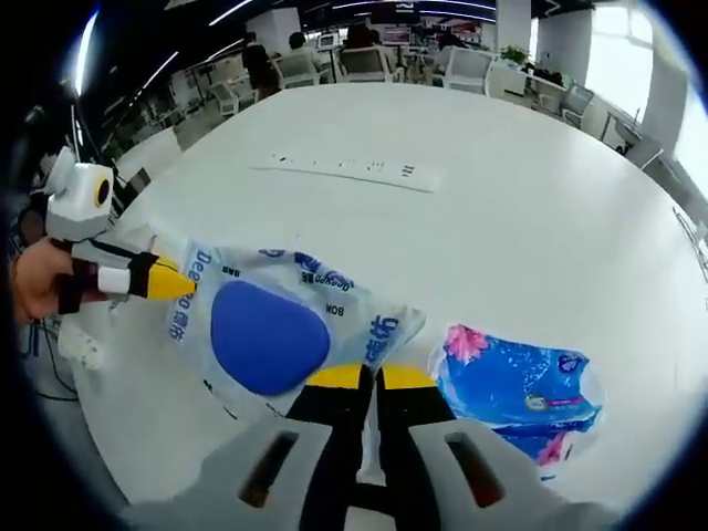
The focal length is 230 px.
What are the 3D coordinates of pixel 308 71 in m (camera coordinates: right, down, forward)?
(-0.680, -2.158, 2.010)

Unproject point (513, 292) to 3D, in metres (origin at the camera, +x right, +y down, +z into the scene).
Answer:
(0.125, 0.030, 0.169)

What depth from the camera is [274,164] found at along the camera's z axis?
12.98 inches

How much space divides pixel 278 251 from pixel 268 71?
3.467 m

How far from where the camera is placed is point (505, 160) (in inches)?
11.46

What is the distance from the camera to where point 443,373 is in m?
0.127

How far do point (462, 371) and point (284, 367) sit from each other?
4.59 inches

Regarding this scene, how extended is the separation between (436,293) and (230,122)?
0.814 metres

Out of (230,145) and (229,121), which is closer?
(230,145)

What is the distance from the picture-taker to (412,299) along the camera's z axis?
177 mm

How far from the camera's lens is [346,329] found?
132 millimetres

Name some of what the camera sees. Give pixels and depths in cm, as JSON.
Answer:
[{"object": "blue tissue packet", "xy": [518, 387], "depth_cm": 11.7}]

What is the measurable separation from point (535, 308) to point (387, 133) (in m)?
0.339

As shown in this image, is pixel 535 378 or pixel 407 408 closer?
pixel 407 408

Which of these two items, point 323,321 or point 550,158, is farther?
point 550,158

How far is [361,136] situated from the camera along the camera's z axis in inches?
13.96

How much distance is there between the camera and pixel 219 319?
0.523 ft

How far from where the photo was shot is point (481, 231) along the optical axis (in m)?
0.211
